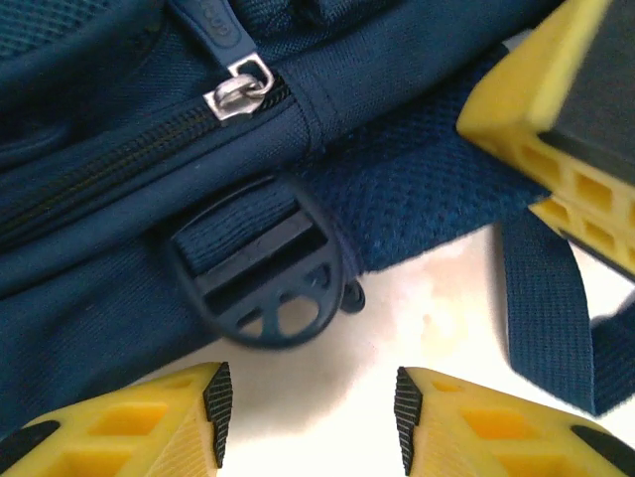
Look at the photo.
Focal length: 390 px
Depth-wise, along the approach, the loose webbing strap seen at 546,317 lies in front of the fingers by 37 mm.
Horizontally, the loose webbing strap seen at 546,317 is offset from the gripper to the right.
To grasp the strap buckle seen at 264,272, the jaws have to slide left.
